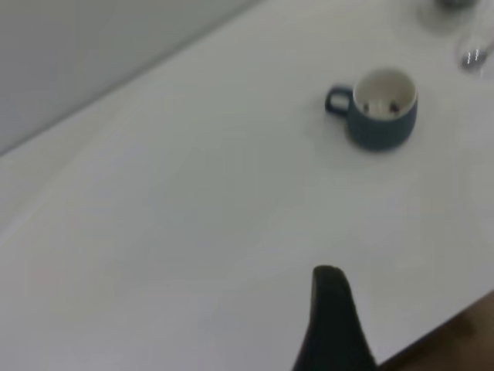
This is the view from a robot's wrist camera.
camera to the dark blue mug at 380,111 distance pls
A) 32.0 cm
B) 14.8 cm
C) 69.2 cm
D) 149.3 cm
C) 69.2 cm
